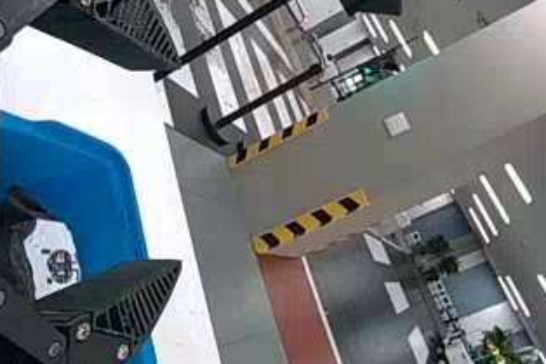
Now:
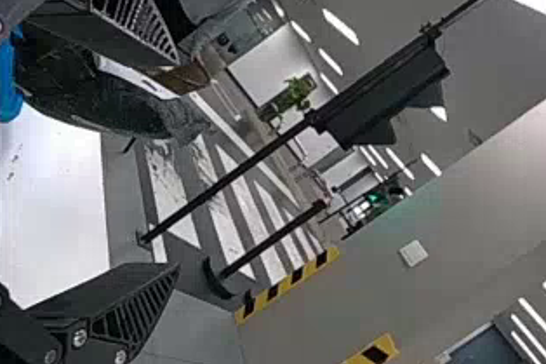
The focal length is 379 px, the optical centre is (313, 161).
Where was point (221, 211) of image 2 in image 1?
[218, 65]
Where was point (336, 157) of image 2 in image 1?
[336, 23]
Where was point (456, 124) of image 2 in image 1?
[466, 4]
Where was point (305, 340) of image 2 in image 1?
[290, 187]
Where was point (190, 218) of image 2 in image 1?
[188, 68]
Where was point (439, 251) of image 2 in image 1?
[420, 125]
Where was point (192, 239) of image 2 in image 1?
[190, 88]
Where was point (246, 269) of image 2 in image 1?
[239, 122]
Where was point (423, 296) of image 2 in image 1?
[399, 162]
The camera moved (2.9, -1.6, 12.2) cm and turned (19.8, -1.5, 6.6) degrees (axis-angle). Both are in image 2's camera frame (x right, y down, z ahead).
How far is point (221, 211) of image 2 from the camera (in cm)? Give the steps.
Match in image 1: (218, 65)
Lens distortion: small
With the camera's turn undone = (218, 65) rotated by (-19.8, 1.5, -6.6) degrees = (228, 209)
Disparity in x = 228 − 221 = 7 px, too small to triangulate
Estimated depth ≈ 345.5 cm
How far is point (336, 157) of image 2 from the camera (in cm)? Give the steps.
Match in image 1: (336, 23)
Lens distortion: small
With the camera's turn undone = (336, 23) rotated by (-19.8, 1.5, -6.6) degrees = (337, 157)
Disparity in x = 337 − 336 = 1 px, too small to triangulate
Estimated depth ≈ 986.0 cm
